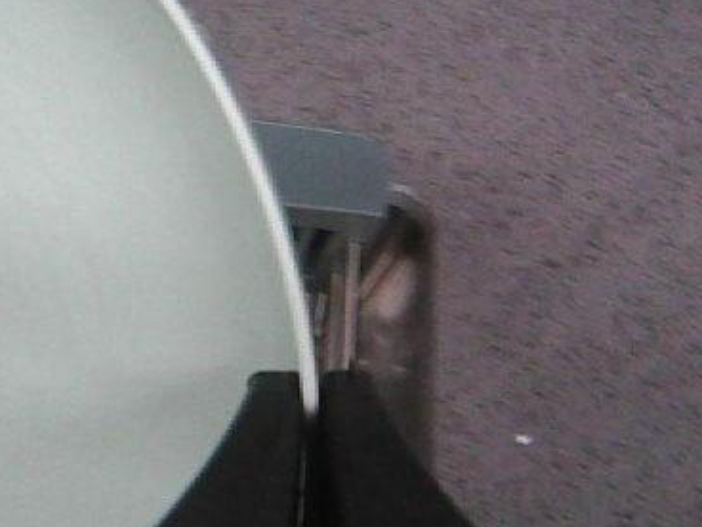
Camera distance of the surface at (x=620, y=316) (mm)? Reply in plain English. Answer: I'd say 372mm.
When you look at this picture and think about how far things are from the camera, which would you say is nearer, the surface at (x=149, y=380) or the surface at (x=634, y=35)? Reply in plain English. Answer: The surface at (x=149, y=380) sits closer.
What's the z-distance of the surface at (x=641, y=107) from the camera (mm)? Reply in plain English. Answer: Its depth is about 416mm.
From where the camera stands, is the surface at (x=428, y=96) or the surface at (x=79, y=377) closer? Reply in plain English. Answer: The closer one is the surface at (x=79, y=377).
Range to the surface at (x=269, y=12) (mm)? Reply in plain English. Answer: That's 398mm.
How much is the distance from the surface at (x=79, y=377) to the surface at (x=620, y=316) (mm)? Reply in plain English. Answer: Approximately 263mm.
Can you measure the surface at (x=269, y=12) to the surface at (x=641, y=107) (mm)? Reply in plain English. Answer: Around 167mm, point to point.
